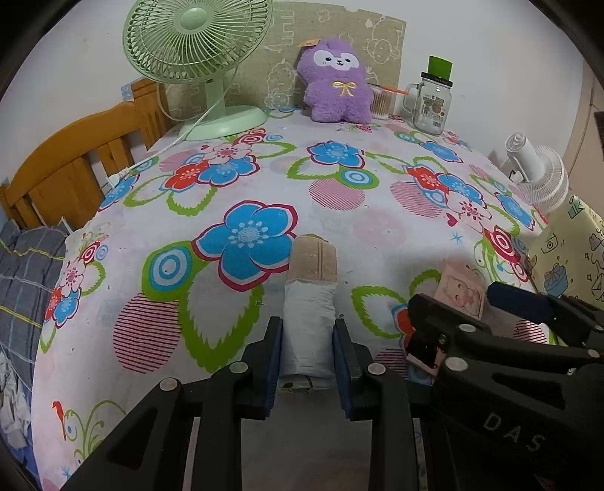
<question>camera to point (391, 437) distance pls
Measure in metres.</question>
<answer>about 0.045 m</answer>
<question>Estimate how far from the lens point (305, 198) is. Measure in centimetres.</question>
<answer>about 20.8 cm</answer>
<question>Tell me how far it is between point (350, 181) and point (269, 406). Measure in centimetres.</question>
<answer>about 22.1 cm</answer>
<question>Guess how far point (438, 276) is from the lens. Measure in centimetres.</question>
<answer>about 15.5 cm</answer>
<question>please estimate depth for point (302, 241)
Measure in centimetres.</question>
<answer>about 14.8 cm</answer>
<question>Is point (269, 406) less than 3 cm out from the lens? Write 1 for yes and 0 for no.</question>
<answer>0</answer>
